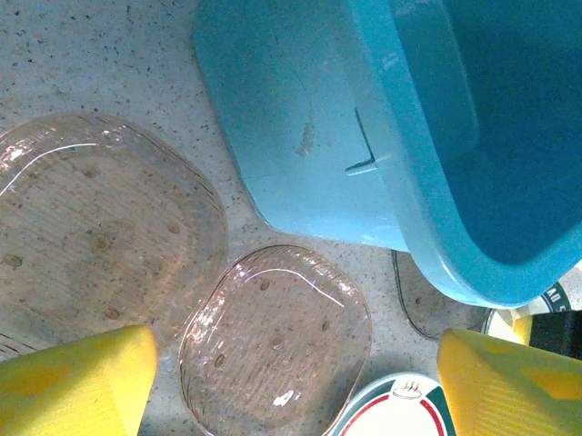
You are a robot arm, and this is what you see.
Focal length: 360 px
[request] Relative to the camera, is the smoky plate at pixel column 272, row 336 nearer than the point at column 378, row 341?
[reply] Yes.
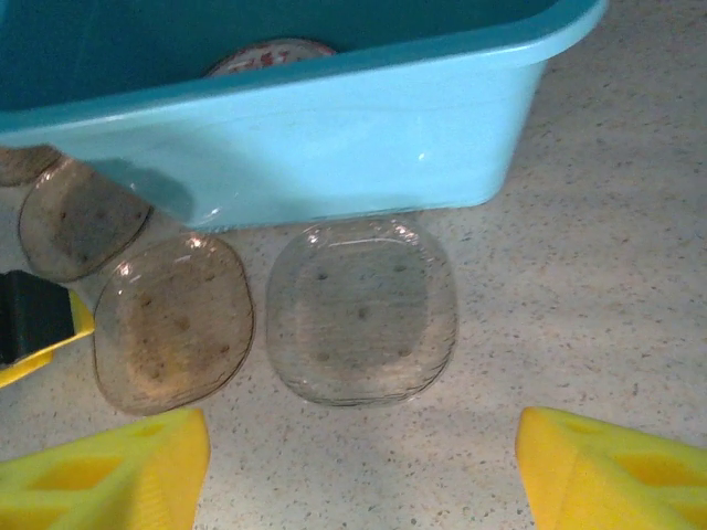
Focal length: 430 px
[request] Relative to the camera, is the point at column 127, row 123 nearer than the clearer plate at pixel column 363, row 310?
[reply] Yes.
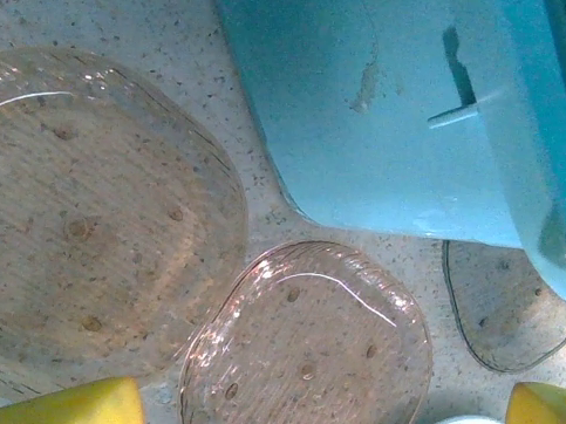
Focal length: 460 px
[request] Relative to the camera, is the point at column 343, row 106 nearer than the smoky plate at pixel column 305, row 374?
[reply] Yes.
